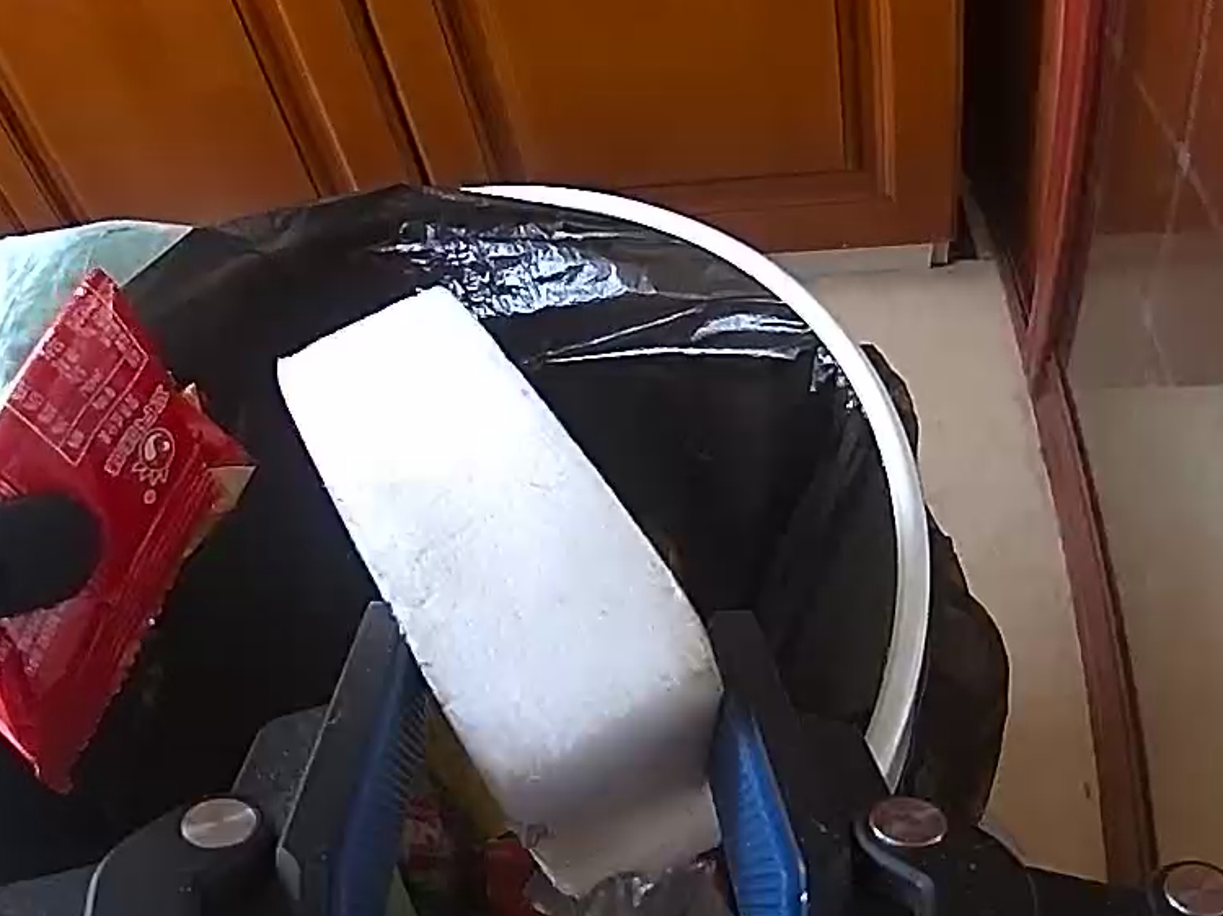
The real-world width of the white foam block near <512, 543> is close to 3 cm.
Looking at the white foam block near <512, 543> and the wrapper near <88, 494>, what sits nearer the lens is the white foam block.
